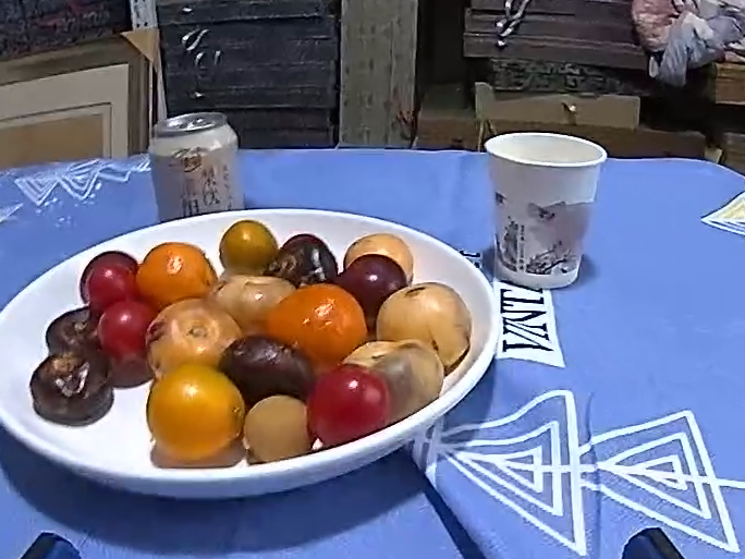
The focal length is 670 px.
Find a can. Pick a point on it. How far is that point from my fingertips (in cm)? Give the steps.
Where the fingertips would meet: at (359, 534), depth ≈ 12.9 cm
Can: at (194, 168), depth ≈ 44.2 cm
Forward = object depth − fingertip depth = 44.2 − 12.9 = 31.3 cm
Right of the fingertips ≈ -11.1 cm
Down from the fingertips ≈ -16.2 cm
Straight-line distance = √(forward² + right² + down²) = √(31.3² + (-11.1)² + (-16.2)²) = 37.0 cm
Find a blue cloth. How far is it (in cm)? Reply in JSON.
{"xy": [733, 344], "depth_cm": 33.4}
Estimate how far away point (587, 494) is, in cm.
25.0
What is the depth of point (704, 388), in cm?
30.4
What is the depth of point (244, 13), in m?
1.288
